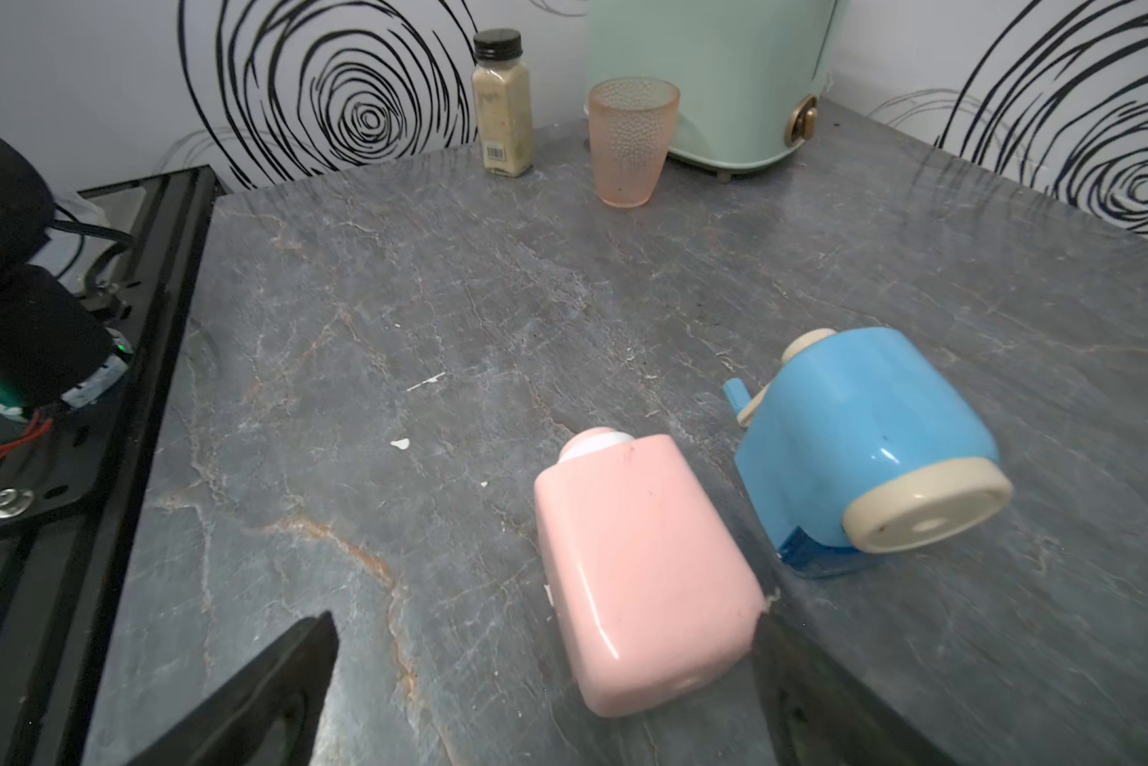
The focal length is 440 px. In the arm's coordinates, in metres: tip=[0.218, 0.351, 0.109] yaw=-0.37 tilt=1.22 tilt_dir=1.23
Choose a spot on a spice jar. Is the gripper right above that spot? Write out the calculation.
Spice jar: pixel (501, 75)
Going straight down, the gripper lands at: (561, 719)
Gap right in the picture: about -0.042 m
Gap up in the picture: about 0.419 m
Picture right, in the arm's axes = (cos(yaw), sin(yaw)) = (cos(-0.37), sin(-0.37)) = (0.932, -0.362)
Picture up, in the arm's axes = (-sin(yaw), cos(yaw)) = (0.362, 0.932)
Move = gap right * picture right + gap up * picture up = -0.042 * (0.932, -0.362) + 0.419 * (0.362, 0.932) = (0.113, 0.406) m
New position = tip + move = (0.218, 0.351) + (0.113, 0.406) = (0.331, 0.757) m
Length of the move = sqrt(0.113^2 + 0.406^2) = 0.421 m
Lined up (within 0.02 m)? 0.421 >= 0.02, so no
